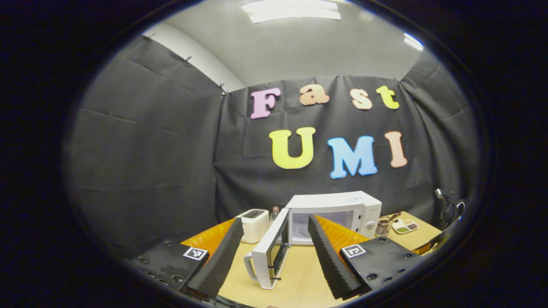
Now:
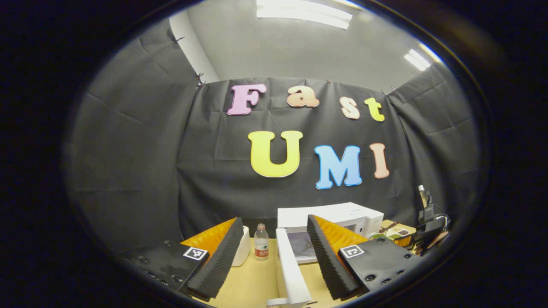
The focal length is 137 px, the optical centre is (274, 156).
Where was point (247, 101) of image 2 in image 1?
[266, 105]
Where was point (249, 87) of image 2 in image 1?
[265, 92]
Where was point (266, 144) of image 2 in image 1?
[284, 141]
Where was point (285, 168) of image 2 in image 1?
[301, 160]
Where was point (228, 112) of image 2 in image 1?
[251, 116]
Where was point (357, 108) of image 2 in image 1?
[369, 98]
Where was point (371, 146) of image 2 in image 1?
[386, 135]
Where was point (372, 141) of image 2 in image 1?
[387, 130]
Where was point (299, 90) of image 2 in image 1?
[309, 89]
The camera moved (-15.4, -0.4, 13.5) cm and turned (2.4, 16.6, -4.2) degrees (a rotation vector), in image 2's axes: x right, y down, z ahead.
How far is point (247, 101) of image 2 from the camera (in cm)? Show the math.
Same point in image 1: (266, 105)
Lens distortion: too large to triangulate
Estimated depth ≈ 99.4 cm
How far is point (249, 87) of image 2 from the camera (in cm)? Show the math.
Same point in image 1: (265, 92)
Lens distortion: too large to triangulate
Estimated depth ≈ 102.2 cm
